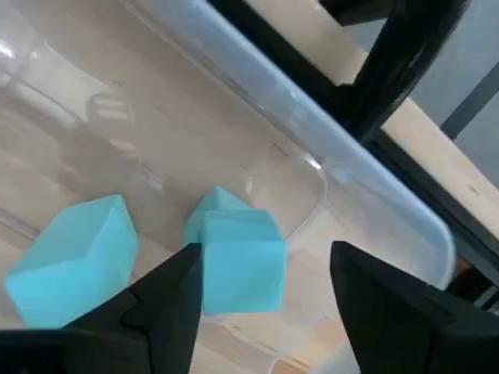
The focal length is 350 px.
Question: Suppose we store range-from-camera for the teal block at (220,200) and the blue block at (71,272). Which gets the maximum of the two ranges, the teal block at (220,200) or the blue block at (71,272)?
Answer: the teal block

Question: After a quarter turn counterclockwise, is the blue block at (71,272) below or above the teal block at (220,200)?
Answer: below

Question: Should the gripper head right in the camera's view if it wants to get sideways closer to the blue block at (71,272)?
Answer: no

